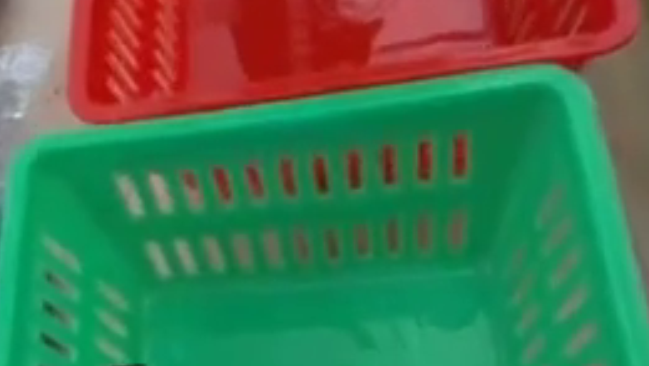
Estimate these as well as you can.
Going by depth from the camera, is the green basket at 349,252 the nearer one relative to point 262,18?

yes

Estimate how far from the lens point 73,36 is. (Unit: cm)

18.0 centimetres

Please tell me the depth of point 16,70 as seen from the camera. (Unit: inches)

9.8 inches

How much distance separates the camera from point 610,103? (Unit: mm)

226 millimetres

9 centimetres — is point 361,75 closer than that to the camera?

no

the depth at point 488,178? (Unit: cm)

17.9 centimetres

